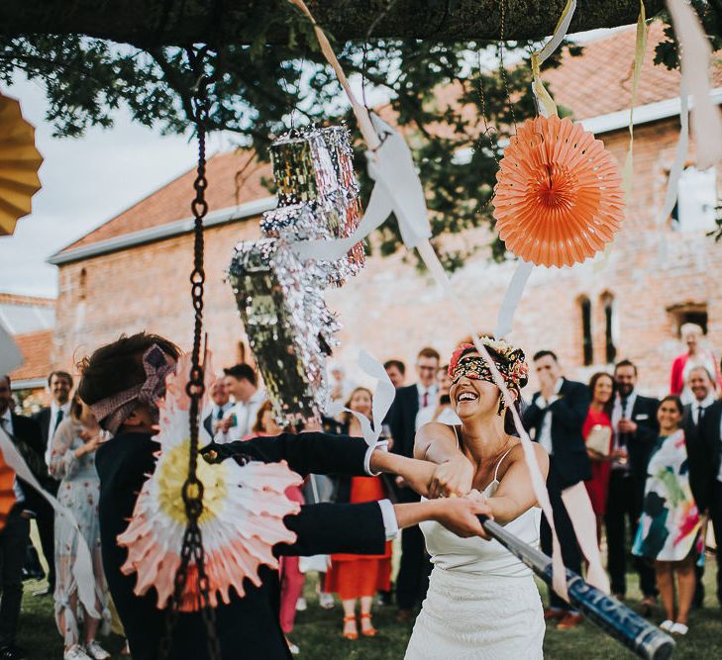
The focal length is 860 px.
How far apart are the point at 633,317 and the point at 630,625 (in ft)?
44.0

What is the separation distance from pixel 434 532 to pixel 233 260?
135 cm

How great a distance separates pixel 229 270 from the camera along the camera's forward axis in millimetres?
2133

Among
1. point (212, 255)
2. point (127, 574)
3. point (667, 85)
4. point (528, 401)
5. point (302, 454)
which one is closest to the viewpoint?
point (127, 574)

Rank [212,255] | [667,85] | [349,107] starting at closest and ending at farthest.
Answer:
[349,107] → [667,85] → [212,255]

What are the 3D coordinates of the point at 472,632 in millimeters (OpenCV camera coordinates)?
(372, 1006, 2848)

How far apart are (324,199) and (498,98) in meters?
4.33

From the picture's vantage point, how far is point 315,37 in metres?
2.22

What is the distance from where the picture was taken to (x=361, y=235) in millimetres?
1979

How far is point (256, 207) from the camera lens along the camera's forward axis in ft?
58.4

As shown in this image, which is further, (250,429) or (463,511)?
(250,429)

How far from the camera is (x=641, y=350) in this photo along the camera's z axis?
46.1 feet

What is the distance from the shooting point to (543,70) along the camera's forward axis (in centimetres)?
541

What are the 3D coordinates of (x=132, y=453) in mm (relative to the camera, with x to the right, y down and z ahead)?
(-521, 282, 1953)

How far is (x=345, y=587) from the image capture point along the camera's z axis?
5.98m

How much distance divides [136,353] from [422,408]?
16.0 feet

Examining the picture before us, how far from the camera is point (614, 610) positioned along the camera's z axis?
4.93 ft

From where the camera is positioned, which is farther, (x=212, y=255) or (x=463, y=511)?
(x=212, y=255)

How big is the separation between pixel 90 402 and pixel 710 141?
152 cm

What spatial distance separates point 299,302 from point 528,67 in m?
4.57

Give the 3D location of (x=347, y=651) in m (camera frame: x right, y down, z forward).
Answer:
(-0.09, 2.02, 5.38)

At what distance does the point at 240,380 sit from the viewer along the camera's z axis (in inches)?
251

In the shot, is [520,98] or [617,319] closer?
[520,98]
